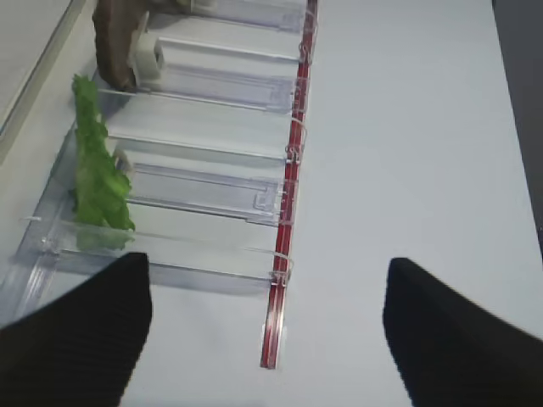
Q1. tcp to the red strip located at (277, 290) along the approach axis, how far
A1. 14.7 centimeters

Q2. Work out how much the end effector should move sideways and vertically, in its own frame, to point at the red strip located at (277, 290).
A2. right by 0.4 centimeters, down by 10.9 centimeters

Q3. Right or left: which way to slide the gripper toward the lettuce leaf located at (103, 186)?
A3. left

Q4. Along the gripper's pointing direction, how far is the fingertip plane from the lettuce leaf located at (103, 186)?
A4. 13.0 centimeters

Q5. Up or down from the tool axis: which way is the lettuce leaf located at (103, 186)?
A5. down

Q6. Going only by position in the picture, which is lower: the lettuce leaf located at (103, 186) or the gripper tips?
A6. the gripper tips

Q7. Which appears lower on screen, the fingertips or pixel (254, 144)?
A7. the fingertips

